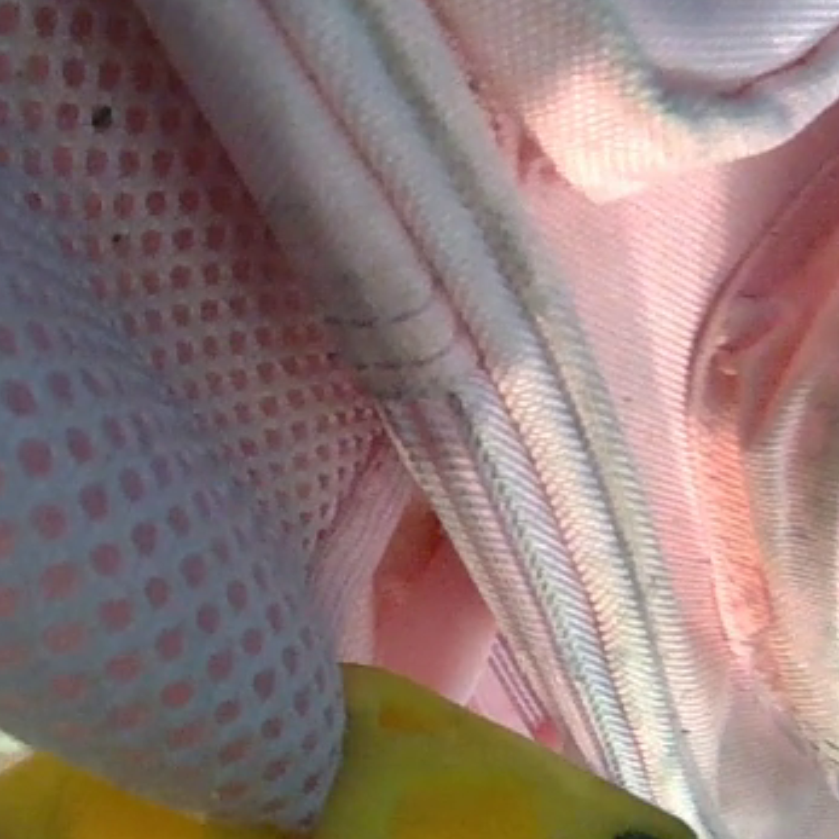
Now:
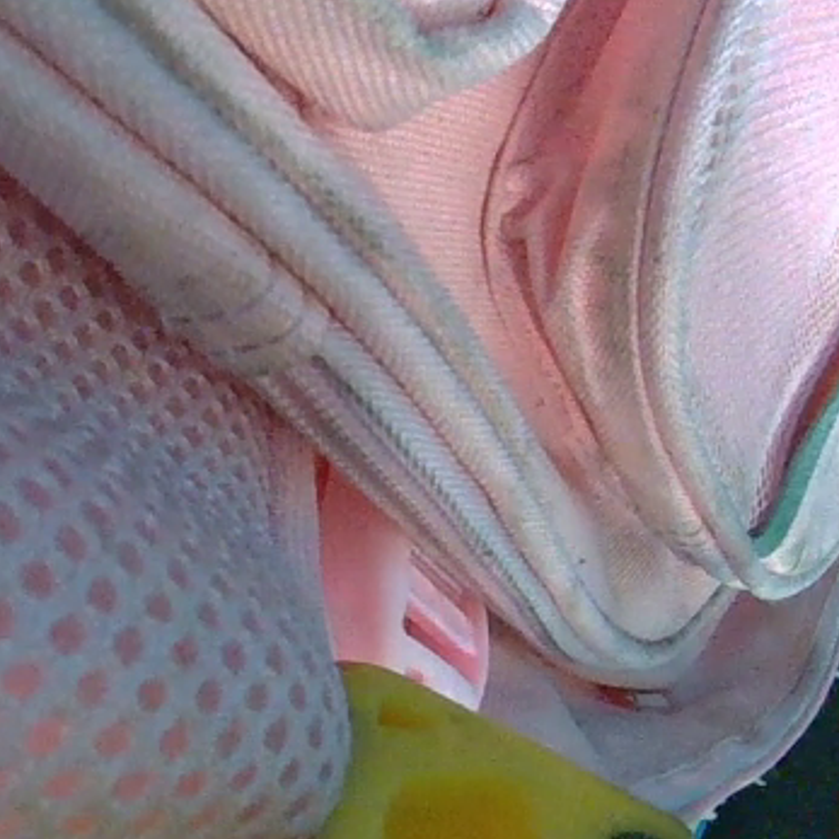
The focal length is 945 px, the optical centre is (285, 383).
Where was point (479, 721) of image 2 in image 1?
moved
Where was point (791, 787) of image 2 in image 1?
out of view
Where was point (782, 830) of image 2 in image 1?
out of view
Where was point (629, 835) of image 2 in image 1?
on the gripper
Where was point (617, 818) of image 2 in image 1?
on the gripper
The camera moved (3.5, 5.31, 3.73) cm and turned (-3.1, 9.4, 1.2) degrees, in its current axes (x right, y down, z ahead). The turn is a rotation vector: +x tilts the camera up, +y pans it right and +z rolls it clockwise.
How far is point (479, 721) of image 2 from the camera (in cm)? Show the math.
Same point in image 1: it moved, so can't triangulate
Depth by eye ≈ 7.9 cm
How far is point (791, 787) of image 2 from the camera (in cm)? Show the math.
Same point in image 1: out of view, so can't triangulate
Depth by eye ≈ 62.9 cm
